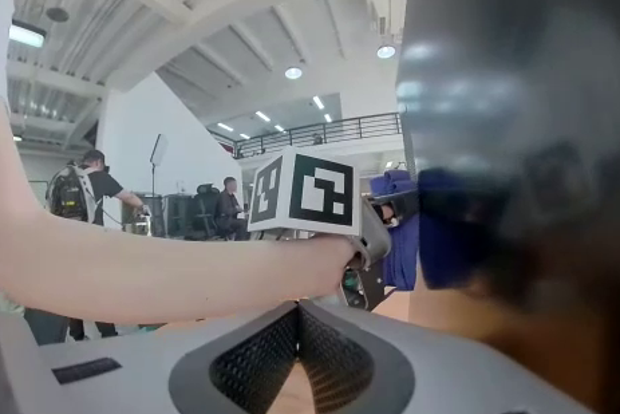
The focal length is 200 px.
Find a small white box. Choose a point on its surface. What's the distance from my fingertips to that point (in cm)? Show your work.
Where the fingertips would meet: at (283, 294), depth ≈ 10.7 cm
Small white box: at (305, 189), depth ≈ 15.6 cm
Forward = object depth - fingertip depth = 15.6 - 10.7 = 4.9 cm
Right of the fingertips ≈ 1.5 cm
Down from the fingertips ≈ -6.1 cm
Distance = √(forward² + right² + down²) = √(4.9² + 1.5² + (-6.1)²) = 8.0 cm
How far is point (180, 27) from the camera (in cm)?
139.4
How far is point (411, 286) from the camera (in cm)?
22.9
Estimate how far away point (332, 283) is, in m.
0.18
